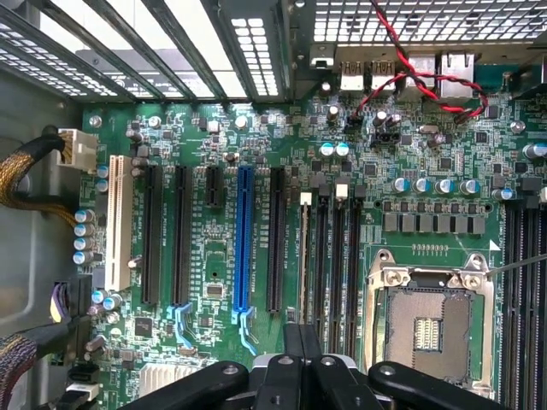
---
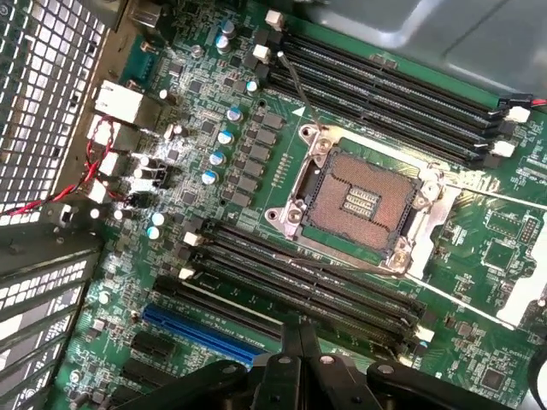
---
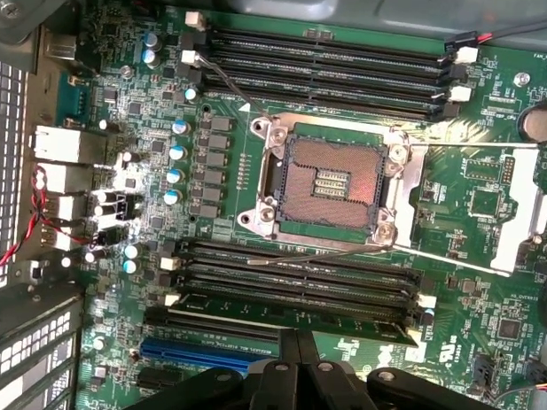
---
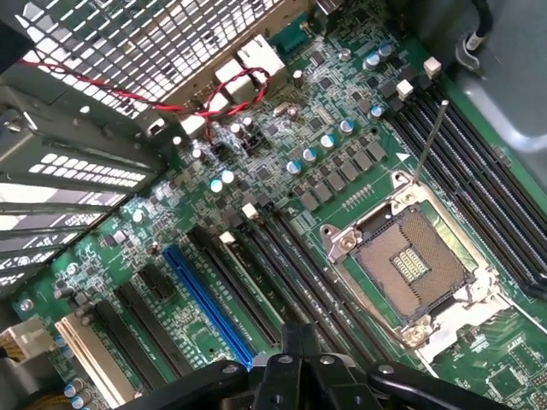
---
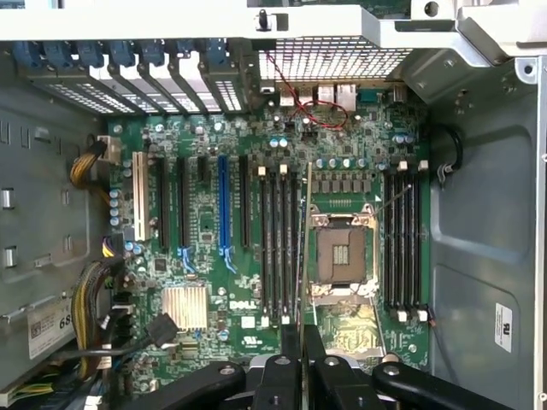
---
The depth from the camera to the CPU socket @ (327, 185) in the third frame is 8.2 inches.
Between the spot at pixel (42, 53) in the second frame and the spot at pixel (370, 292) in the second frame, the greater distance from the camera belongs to the spot at pixel (370, 292) in the second frame.
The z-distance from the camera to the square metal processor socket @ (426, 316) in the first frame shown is 8.1 inches.
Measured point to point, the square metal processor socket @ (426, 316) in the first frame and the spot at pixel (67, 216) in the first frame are 9.4 inches apart.
